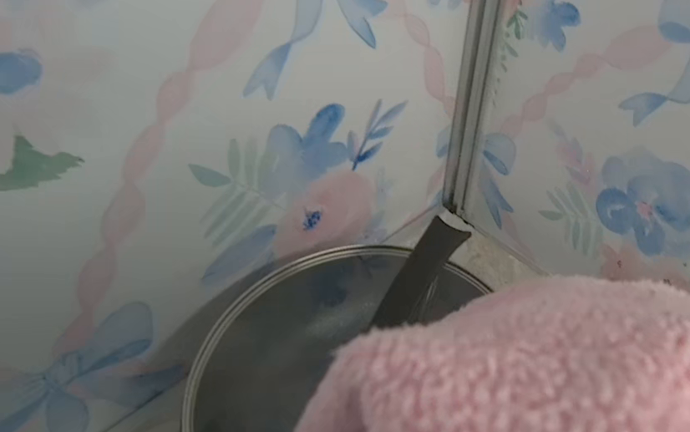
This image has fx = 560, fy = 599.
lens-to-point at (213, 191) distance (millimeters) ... 591
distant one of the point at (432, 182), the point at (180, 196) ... point at (432, 182)
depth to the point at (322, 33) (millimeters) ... 578
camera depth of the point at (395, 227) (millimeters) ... 841
